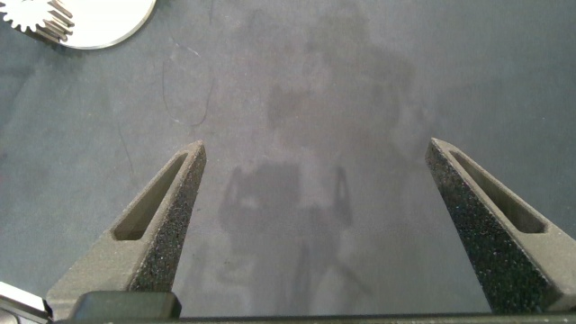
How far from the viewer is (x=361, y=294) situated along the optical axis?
0.959ft

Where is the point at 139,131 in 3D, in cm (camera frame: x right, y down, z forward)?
(-14.9, -3.0, 28.3)

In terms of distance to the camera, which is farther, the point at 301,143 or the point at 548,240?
the point at 301,143

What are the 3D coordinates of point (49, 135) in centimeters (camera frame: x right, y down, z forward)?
(-23.3, -2.6, 27.9)

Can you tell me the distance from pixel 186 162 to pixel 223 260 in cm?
20.7

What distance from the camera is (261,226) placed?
0.289 meters

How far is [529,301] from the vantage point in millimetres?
71

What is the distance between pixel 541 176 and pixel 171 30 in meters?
0.405

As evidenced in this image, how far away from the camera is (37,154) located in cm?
27.8

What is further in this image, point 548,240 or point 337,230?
point 337,230

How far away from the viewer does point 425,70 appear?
0.973 feet

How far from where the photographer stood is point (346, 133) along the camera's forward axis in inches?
11.52

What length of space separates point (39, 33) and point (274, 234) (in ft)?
0.898

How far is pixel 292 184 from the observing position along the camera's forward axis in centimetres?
29.0

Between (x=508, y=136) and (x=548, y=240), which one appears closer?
(x=548, y=240)

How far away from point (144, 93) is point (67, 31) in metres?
0.084

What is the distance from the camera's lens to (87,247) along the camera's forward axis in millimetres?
282

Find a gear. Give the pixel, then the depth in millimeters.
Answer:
(36,13), 243 millimeters
